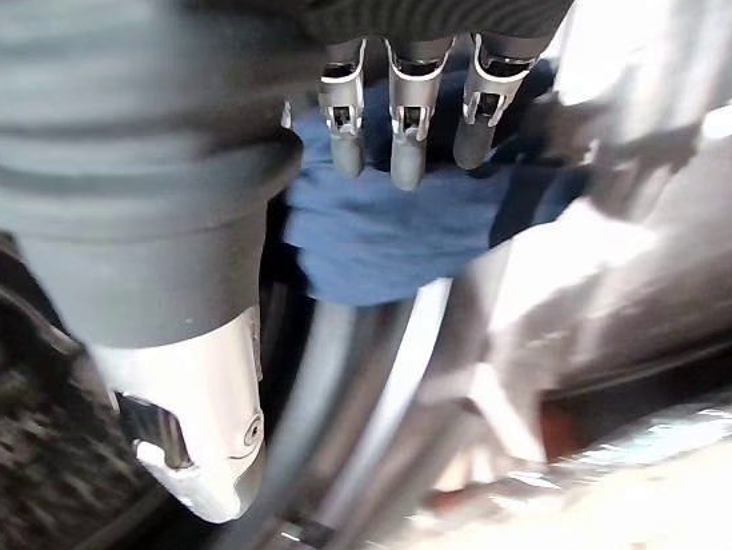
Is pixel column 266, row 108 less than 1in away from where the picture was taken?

No.

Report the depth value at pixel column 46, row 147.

2.1in.

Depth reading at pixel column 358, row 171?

7.2in.

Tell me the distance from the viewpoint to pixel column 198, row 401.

3.2in.

